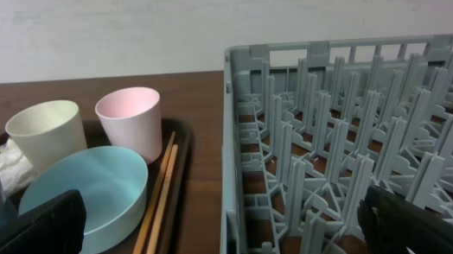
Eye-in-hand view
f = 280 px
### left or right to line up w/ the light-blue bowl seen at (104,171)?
Left

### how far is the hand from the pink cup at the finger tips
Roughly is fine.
308 mm

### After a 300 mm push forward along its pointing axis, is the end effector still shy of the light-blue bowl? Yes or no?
No

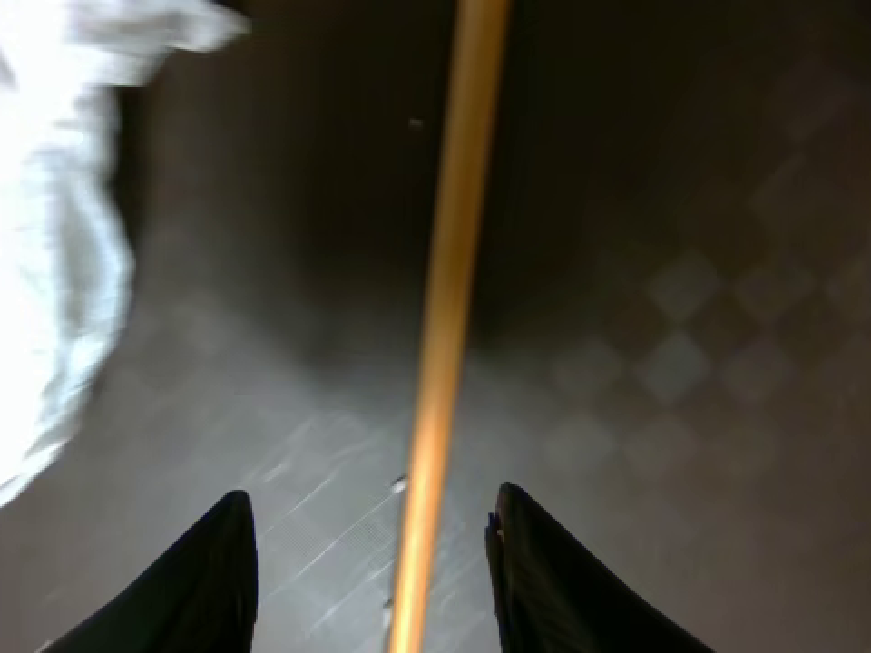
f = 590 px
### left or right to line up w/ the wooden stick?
Right

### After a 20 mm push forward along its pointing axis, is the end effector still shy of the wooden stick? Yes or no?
Yes

